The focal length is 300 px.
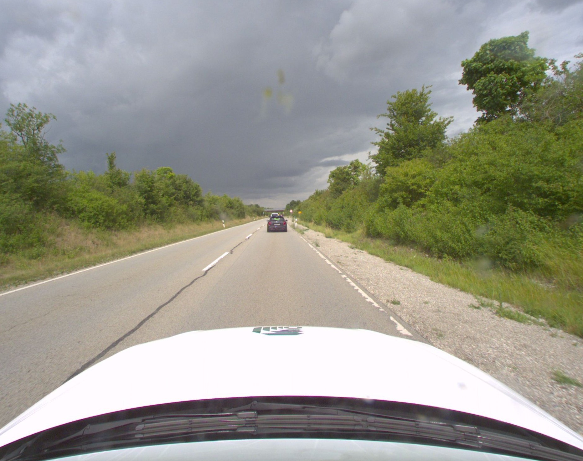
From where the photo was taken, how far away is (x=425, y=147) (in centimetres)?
2188

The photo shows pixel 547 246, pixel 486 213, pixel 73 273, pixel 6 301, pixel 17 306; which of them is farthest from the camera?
pixel 486 213

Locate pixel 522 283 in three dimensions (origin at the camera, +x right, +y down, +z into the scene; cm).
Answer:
(465, 104, 655)

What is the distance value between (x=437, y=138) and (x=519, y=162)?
14.8 metres

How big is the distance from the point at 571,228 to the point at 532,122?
7458 millimetres

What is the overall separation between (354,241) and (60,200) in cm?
1869

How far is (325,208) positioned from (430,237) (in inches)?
1181

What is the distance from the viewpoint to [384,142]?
2284 cm

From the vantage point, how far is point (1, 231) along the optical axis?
456 inches

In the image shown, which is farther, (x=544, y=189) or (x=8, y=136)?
(x=8, y=136)

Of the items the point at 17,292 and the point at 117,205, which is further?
the point at 117,205

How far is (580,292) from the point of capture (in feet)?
18.4

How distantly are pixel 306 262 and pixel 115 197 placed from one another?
17.5 m

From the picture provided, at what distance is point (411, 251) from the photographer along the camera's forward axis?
11.9 meters

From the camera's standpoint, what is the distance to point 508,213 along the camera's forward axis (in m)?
7.50

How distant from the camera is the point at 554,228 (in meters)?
7.07

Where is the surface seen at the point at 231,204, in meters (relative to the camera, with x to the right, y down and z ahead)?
(-15.83, -6.59, 77.79)

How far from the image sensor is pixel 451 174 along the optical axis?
12.2 metres

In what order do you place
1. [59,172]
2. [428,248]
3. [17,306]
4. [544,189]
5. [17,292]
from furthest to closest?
1. [59,172]
2. [428,248]
3. [544,189]
4. [17,292]
5. [17,306]

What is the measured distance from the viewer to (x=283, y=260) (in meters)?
10.1

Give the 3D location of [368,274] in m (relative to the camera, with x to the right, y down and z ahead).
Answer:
(1.94, 1.10, 8.00)

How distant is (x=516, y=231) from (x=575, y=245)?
1037 millimetres

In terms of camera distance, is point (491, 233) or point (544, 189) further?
point (491, 233)
